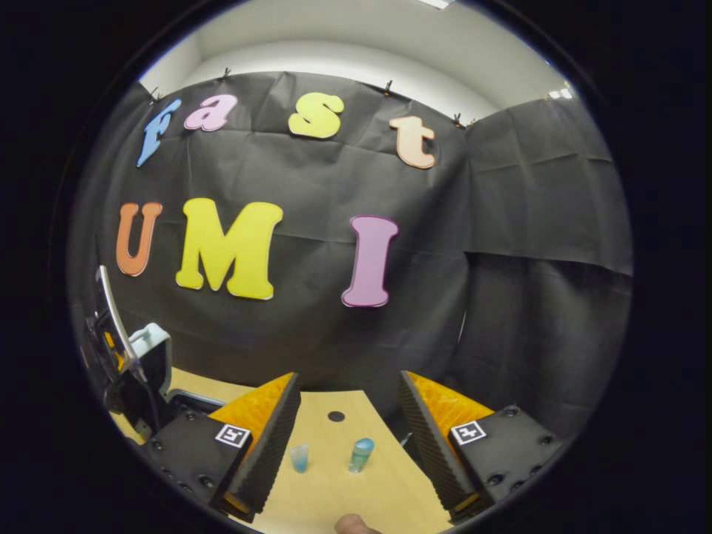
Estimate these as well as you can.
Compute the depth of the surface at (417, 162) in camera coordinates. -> About 88.1cm from the camera.
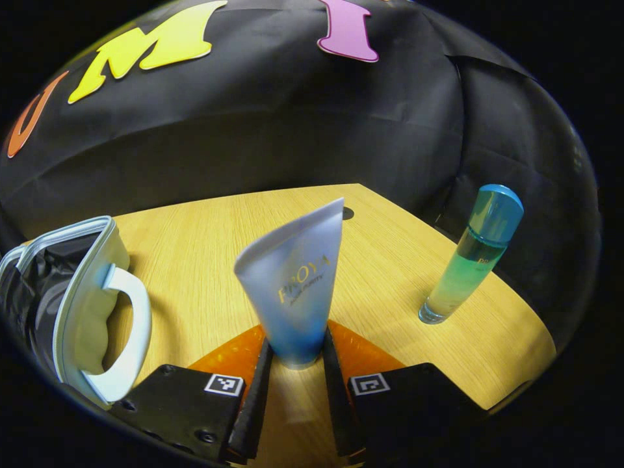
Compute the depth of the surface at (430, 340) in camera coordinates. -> About 14.6cm from the camera.
